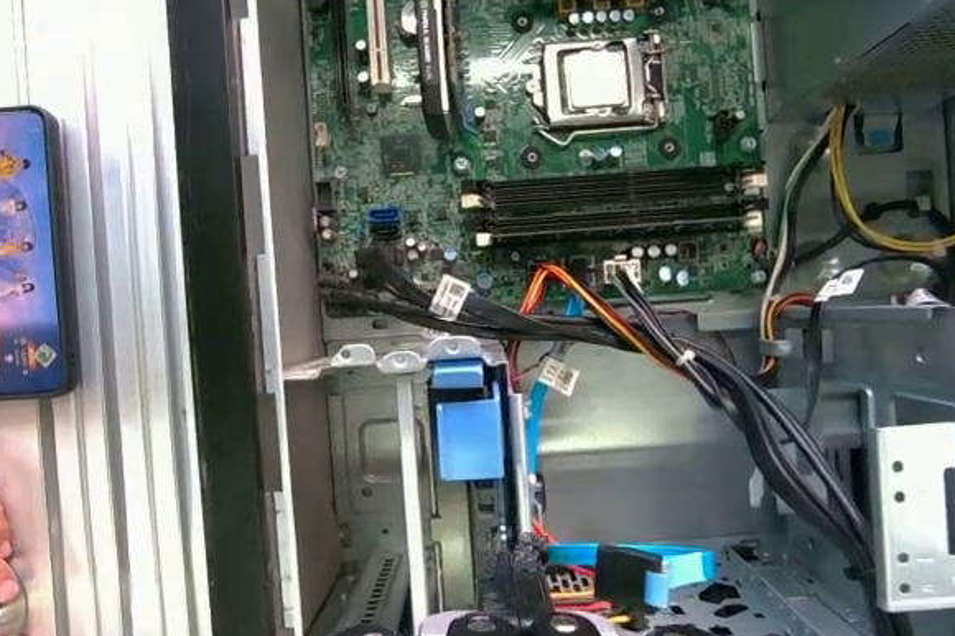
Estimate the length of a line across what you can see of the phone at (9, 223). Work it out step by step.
Real size: about 16.4 cm
Endpoints: (9, 109), (9, 397)
Apparent size = 397 - 109 = 288 px
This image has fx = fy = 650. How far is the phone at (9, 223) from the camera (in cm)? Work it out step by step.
Distance = focal length * real size / apparent size = 650 * 16.4 / 288 = 37.0 cm
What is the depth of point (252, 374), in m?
0.203
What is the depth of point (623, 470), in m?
0.373
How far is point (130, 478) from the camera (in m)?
0.380
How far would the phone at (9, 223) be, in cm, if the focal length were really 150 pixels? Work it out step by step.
Distance = focal length * real size / apparent size = 150 * 16.4 / 288 = 8.5 cm
